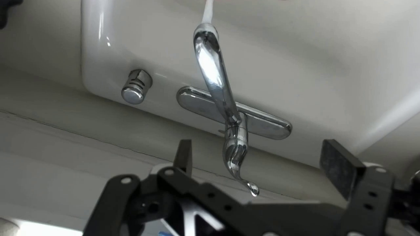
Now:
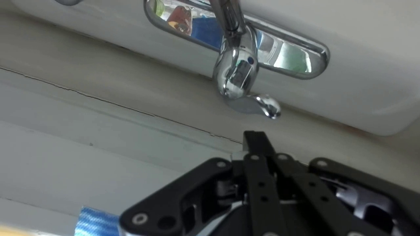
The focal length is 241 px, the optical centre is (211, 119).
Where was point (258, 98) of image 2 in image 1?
[248, 184]
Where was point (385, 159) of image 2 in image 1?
[329, 187]
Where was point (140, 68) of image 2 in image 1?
[170, 131]
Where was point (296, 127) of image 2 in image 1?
[271, 167]
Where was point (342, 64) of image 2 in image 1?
[300, 132]
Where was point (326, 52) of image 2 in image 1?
[289, 125]
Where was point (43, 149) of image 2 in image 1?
hidden
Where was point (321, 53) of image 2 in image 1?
[286, 126]
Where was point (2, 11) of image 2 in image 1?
[77, 92]
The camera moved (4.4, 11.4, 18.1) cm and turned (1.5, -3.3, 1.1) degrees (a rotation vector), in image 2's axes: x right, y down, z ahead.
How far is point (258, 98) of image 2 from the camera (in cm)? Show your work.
Same point in image 1: (248, 184)
Lens distortion: small
Without the rotation = (248, 184) rotated by (-1.5, 3.3, -1.1) degrees = (264, 191)
Disparity in y = 191 - 98 = 93 px
Pixels from centre = 191 - 119 = 72 px
Depth = (focal length × move down - pixels from centre × move ahead) / disparity = (241 × 11.4 - 72 × 18.1) / 93 = (2747.4 - 1303.2) / 93 = 1444.2 / 93 = 15.5 cm
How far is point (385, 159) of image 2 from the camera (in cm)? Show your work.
Same point in image 1: (329, 187)
Lens distortion: small
Without the rotation = (329, 187) rotated by (-1.5, 3.3, -1.1) degrees = (349, 194)
Disparity in x = 349 - 385 = -36 px
Pixels from centre = 349 - 211 = 138 px
Depth = (focal length × move right - pixels from centre × move ahead) / disparity = (241 × 4.4 - 138 × 18.1) / (-36) = (1060.4 - 2497.8) / (-36) = -1437.4 / (-36) = 39.9 cm
